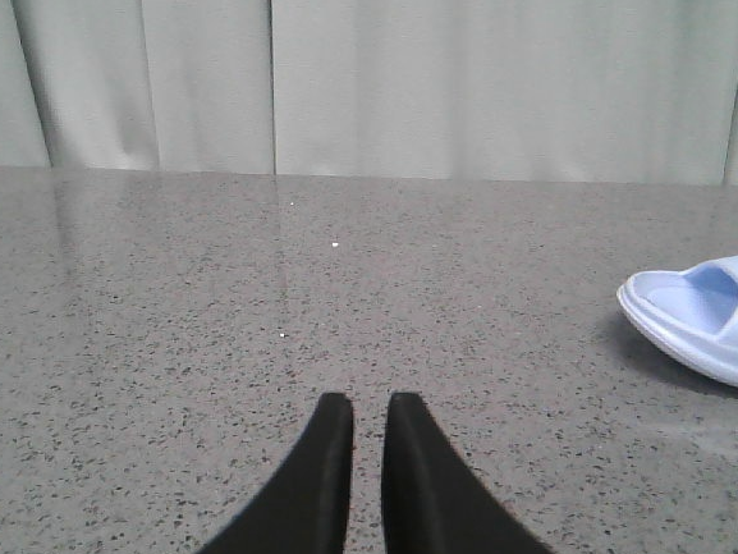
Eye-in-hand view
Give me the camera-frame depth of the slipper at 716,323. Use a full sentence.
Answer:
Along the camera's viewing axis, the slipper at 716,323 is 11.5 inches out.
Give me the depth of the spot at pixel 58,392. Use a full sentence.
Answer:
Along the camera's viewing axis, the spot at pixel 58,392 is 11.3 inches out.
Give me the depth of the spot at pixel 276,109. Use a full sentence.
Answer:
Along the camera's viewing axis, the spot at pixel 276,109 is 24.4 inches out.
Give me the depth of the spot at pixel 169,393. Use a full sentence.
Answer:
Along the camera's viewing axis, the spot at pixel 169,393 is 11.3 inches out.
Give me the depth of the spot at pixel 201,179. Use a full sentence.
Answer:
Along the camera's viewing axis, the spot at pixel 201,179 is 24.5 inches out.
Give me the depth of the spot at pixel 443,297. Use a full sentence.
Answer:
Along the camera's viewing axis, the spot at pixel 443,297 is 15.0 inches out.
